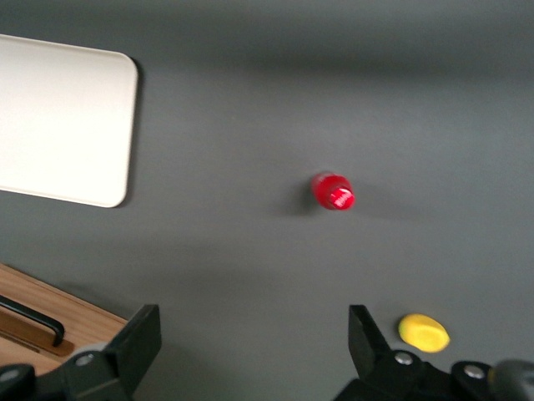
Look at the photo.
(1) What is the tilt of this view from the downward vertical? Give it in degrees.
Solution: 8
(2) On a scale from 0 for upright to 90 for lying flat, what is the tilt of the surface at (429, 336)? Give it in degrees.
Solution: 85
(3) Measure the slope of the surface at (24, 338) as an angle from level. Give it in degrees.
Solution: 89
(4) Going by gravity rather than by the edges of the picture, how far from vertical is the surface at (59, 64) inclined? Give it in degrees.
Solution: 90
